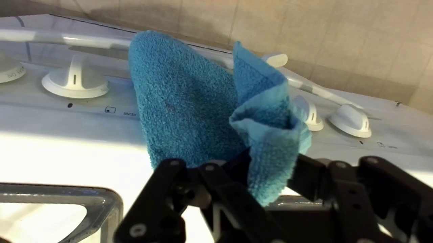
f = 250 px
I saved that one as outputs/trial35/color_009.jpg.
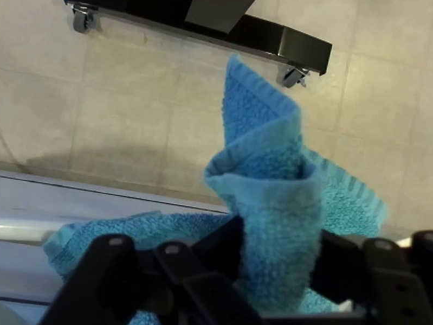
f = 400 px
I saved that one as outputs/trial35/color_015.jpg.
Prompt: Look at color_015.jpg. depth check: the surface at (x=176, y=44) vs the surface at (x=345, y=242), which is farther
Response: the surface at (x=176, y=44)

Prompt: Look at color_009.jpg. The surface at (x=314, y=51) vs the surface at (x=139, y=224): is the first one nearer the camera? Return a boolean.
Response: false

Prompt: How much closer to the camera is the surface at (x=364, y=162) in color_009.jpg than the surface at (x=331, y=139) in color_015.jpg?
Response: 100.0 cm

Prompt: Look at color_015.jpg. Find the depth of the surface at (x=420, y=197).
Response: 117.6 cm

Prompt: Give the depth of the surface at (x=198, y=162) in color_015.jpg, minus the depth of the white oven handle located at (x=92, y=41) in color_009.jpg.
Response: 75.7 cm

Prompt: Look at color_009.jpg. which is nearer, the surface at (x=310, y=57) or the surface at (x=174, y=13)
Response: the surface at (x=174, y=13)

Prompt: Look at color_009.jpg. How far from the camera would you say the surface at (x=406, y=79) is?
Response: 136.1 cm

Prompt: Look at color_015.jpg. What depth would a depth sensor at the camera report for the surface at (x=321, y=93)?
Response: 111.7 cm

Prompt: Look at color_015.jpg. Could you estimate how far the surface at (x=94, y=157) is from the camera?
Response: 101.3 cm

